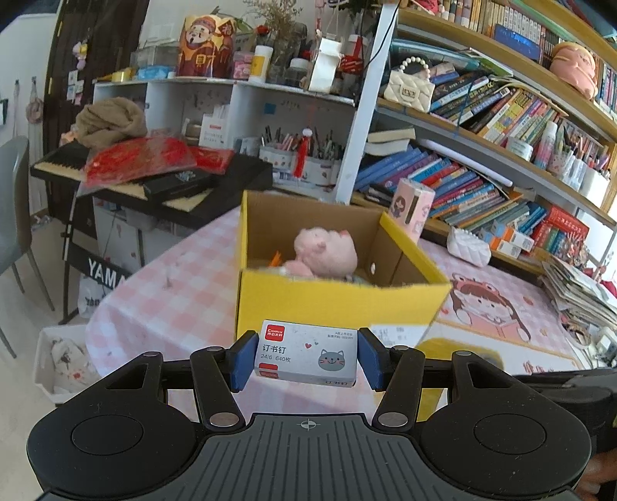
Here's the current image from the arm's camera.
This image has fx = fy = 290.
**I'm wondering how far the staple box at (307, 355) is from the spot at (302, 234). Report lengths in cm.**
28.2 centimeters

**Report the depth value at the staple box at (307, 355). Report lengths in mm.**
130 millimeters

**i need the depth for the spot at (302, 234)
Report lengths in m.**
0.399 meters

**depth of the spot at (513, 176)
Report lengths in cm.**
74.6 centimeters

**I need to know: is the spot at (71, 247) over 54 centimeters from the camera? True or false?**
true

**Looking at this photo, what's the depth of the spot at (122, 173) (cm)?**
61.5 centimeters

